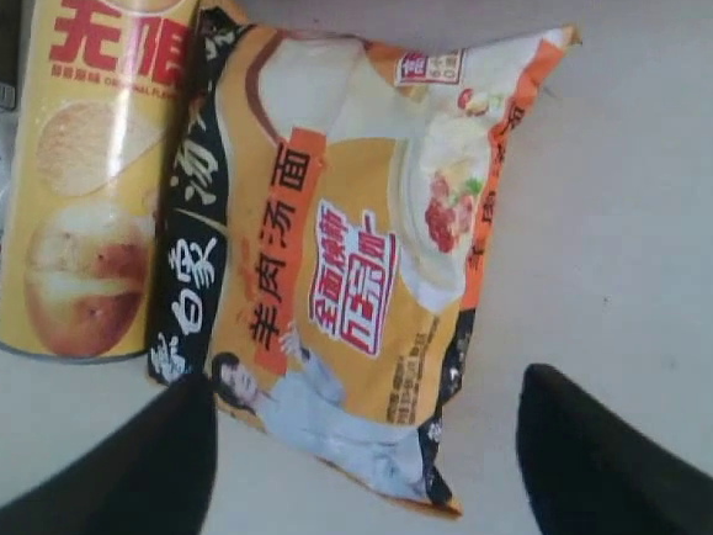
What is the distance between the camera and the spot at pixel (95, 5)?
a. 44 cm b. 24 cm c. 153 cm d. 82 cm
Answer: b.
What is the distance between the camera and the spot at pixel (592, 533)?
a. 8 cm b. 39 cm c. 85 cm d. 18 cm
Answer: a.
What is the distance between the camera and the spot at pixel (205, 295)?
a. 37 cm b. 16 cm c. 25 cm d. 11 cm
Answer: c.
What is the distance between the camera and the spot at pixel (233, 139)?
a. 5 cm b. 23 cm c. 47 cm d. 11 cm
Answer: b.
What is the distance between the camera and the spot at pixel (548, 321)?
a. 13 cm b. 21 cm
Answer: b.
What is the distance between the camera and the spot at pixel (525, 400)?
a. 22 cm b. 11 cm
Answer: b.
